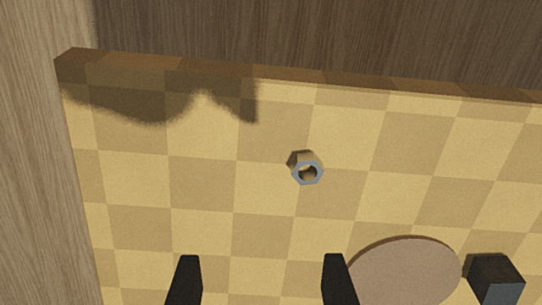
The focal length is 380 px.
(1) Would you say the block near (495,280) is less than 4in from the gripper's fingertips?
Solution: No
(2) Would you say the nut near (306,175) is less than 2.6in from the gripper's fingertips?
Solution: No
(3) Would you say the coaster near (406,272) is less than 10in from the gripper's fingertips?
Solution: Yes
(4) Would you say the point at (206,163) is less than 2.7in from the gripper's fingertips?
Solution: No
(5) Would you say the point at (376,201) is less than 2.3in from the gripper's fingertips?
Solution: No
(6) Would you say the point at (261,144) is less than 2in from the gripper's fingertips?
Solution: No
